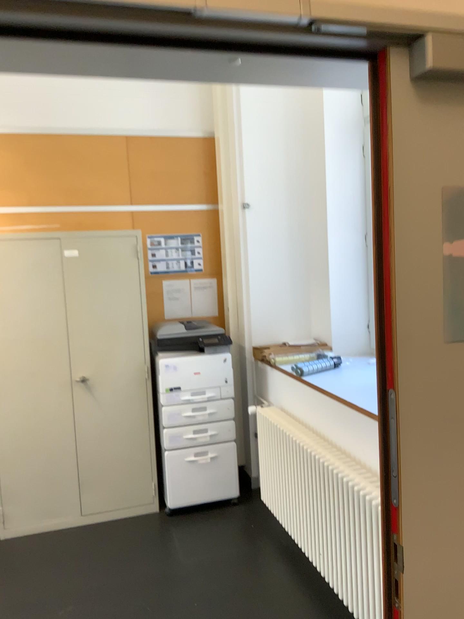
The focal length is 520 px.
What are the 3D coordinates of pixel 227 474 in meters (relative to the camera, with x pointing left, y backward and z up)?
(0.03, -3.50, -1.15)

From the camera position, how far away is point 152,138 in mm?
3877

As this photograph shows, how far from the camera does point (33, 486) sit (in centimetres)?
329

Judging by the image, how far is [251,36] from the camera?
862mm

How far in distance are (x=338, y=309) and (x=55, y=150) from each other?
90.0 inches

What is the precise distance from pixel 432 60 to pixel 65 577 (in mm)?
2947

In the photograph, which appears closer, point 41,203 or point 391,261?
point 391,261

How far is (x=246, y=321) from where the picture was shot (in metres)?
3.78

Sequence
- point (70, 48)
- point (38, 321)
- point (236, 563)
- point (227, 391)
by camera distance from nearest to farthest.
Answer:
point (70, 48)
point (236, 563)
point (38, 321)
point (227, 391)

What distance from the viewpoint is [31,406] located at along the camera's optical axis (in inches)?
128

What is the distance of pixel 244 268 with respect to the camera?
12.4ft

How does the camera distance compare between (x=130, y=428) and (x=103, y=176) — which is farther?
(x=103, y=176)

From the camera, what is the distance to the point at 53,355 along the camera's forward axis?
3.28m

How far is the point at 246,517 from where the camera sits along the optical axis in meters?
3.32

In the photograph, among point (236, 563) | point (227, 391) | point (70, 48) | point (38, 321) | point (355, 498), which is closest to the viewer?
point (70, 48)

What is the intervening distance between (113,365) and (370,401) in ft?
5.49

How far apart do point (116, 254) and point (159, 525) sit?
175 cm

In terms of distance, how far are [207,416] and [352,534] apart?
1462 mm

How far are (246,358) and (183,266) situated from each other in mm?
875

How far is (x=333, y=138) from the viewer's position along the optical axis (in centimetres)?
359

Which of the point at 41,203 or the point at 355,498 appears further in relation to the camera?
the point at 41,203

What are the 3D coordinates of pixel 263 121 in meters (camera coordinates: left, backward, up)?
(-0.23, -3.68, 1.29)

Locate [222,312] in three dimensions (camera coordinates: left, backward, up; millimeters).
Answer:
(67, -4016, -71)
